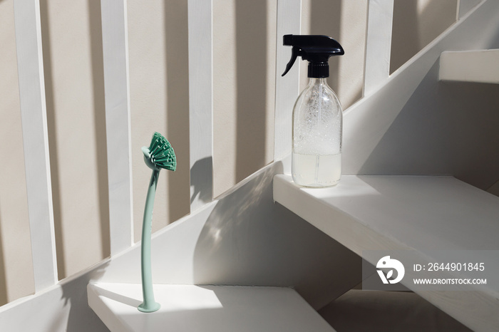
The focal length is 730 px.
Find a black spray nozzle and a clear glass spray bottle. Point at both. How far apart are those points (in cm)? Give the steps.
Black spray nozzle: at (313, 52), depth ≈ 110.2 cm
Clear glass spray bottle: at (316, 116), depth ≈ 114.1 cm
Difference in the image plane ≈ 9.4 cm
Depth difference = 114.1 - 110.2 = 3.9 cm
Total distance = sqrt(difference in the image plane^2 + depth difference^2) = sqrt(9.4^2 + 3.9^2) = 10.2 cm
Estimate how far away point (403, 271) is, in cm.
93.0
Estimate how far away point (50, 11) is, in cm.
143.2
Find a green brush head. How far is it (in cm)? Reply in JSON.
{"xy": [160, 154], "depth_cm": 107.3}
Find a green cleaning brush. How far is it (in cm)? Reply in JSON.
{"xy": [154, 162], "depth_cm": 107.3}
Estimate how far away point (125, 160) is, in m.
1.197
